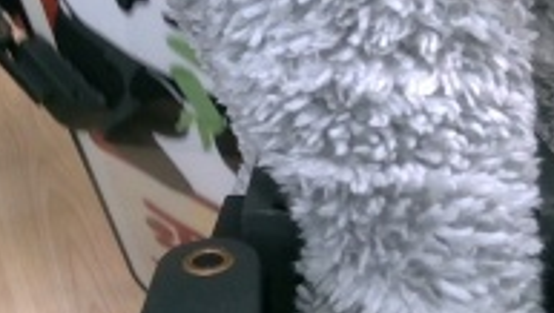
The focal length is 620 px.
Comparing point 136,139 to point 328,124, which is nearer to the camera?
point 328,124

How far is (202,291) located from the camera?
71 mm

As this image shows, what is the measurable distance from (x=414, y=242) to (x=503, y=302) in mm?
13

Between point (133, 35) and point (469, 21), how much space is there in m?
0.156

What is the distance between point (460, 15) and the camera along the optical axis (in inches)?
2.77

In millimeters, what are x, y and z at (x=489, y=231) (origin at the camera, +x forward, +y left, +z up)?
(71, -25, -9)

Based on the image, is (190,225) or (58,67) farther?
(190,225)

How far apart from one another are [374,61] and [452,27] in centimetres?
1.0

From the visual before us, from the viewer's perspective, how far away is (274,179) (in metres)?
0.080

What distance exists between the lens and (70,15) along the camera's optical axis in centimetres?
22.0

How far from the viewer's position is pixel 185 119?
0.227 meters

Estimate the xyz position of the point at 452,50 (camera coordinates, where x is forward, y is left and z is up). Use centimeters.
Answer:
(7.1, -2.1, 1.2)

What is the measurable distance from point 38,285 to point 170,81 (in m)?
0.268

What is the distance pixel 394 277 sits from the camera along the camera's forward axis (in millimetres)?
72

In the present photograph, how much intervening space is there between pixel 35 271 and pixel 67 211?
4.4 centimetres

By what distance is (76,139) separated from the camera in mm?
296

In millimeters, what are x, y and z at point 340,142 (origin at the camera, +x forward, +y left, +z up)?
(72, -8, 2)

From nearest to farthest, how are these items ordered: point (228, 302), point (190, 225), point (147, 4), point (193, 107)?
point (228, 302), point (147, 4), point (193, 107), point (190, 225)

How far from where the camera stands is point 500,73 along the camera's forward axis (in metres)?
0.073

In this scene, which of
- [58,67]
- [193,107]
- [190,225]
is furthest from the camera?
[190,225]

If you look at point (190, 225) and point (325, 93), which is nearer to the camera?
point (325, 93)

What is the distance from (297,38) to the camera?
72 mm
